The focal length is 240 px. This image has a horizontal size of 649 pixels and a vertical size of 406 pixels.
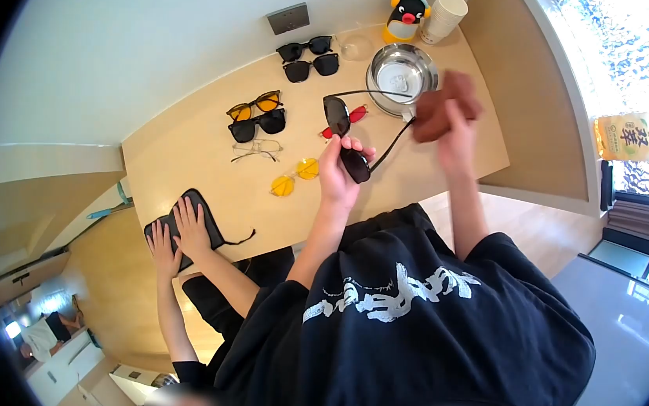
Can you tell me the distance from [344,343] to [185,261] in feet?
1.931

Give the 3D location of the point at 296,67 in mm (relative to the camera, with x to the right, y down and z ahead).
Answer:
(-74, -331, 525)

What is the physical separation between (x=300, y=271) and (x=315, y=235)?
72 mm

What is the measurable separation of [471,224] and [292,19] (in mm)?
527

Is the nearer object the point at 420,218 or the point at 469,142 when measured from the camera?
the point at 469,142

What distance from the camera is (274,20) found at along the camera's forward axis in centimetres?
39.1

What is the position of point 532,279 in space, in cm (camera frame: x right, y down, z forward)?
(26.7, 10.6, 21.4)

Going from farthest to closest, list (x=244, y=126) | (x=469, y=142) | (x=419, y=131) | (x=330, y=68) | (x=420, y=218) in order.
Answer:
1. (x=330, y=68)
2. (x=244, y=126)
3. (x=420, y=218)
4. (x=419, y=131)
5. (x=469, y=142)

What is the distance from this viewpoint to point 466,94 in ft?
0.964

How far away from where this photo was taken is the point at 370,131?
0.549 m

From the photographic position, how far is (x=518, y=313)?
0.153 m

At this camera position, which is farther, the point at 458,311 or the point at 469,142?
the point at 469,142

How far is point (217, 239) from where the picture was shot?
605mm

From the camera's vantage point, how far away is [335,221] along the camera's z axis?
1.246 feet

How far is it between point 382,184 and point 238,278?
433mm

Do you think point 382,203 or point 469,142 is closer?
point 469,142

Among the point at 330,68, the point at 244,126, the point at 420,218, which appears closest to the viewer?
the point at 420,218

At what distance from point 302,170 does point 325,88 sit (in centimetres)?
20.8

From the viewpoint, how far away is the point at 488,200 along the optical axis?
1.229 m

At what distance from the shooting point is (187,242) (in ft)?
1.888

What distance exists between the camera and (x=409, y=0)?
33.2cm

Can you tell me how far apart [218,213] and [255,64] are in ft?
1.295

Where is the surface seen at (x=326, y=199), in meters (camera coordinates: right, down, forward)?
(0.003, -0.005, 0.368)
